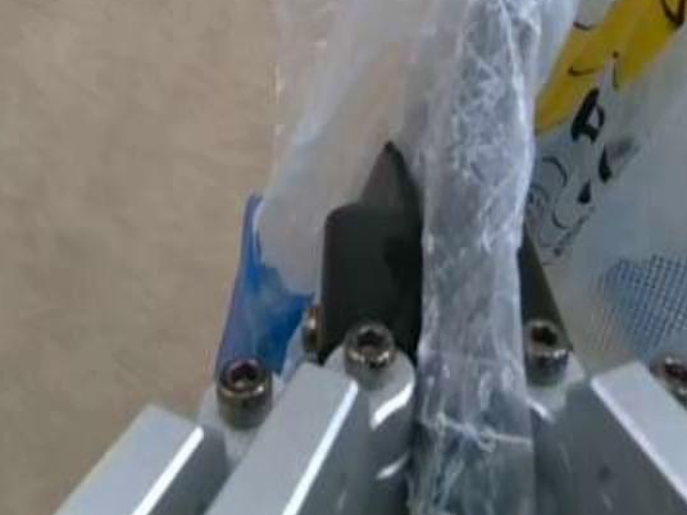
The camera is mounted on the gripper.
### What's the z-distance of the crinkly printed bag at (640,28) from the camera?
15.0 cm.

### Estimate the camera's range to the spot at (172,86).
47.2 cm.

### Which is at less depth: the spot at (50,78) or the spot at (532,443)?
The spot at (532,443).

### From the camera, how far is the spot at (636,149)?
19.1 cm.

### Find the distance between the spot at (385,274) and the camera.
11.2 cm.

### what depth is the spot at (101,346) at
41.4 cm.

